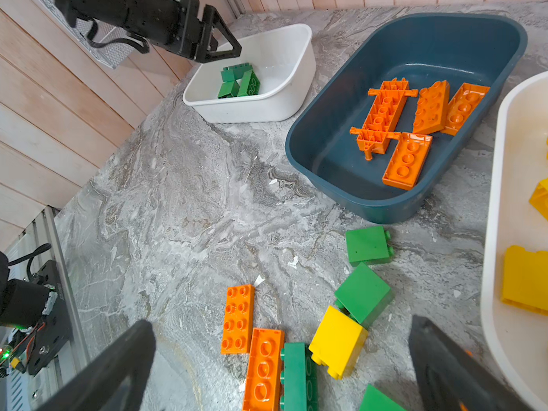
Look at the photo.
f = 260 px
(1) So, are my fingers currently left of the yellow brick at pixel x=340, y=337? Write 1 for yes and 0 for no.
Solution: 1
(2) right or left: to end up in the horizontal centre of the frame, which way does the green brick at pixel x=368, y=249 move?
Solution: Left
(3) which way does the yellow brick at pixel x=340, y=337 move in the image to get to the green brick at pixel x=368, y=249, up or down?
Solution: Up
